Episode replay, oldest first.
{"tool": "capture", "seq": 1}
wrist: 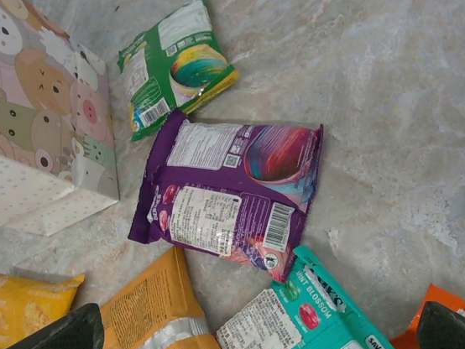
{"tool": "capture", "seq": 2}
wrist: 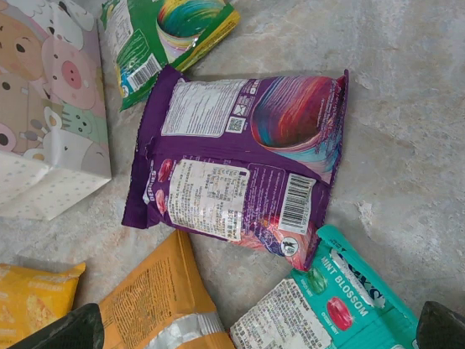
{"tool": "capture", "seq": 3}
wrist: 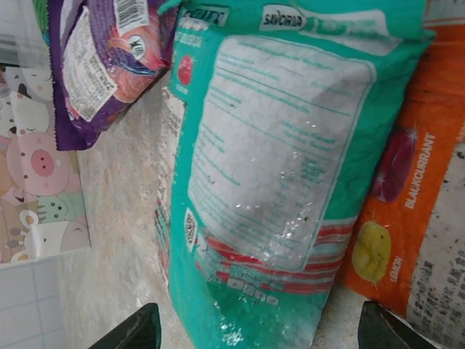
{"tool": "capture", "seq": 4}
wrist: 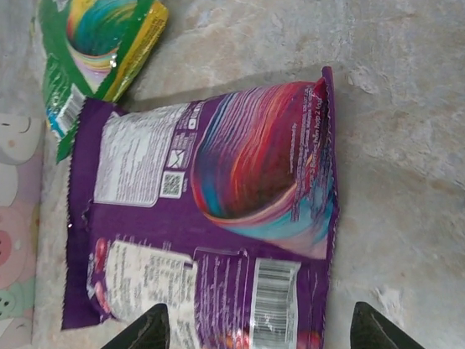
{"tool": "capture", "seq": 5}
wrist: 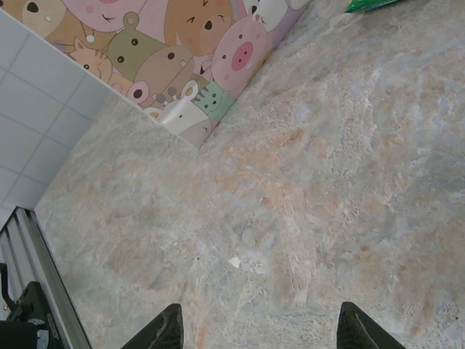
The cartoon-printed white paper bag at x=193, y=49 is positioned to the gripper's left.
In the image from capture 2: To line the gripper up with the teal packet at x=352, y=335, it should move 49 millimeters to the right and 67 millimeters down.
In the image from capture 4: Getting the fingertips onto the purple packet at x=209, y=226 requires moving 21 millimeters to the left, 5 millimeters up and 45 millimeters forward.
